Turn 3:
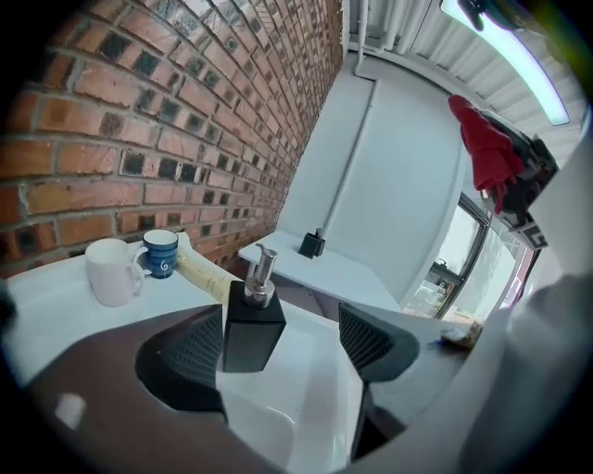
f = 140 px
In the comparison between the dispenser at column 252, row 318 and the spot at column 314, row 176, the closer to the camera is the dispenser at column 252, row 318.
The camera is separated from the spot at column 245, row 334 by 114 mm.
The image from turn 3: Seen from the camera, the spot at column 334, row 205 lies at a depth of 1063 mm.
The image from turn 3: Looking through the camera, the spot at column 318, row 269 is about 678 mm away.
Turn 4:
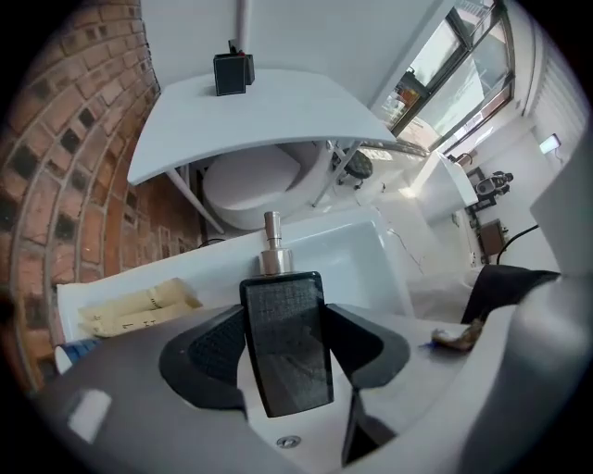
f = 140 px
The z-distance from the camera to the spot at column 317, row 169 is 609 mm.
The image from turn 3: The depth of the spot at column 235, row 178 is 490 mm.
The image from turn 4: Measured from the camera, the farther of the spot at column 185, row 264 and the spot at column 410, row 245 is the spot at column 410, row 245.
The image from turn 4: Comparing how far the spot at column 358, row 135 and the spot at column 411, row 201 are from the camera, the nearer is the spot at column 358, row 135.
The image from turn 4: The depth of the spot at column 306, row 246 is 158 mm.
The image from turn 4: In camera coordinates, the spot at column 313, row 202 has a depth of 1119 mm.
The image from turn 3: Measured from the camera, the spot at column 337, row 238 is 1097 mm away.
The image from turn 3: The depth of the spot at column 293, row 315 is 286 mm.
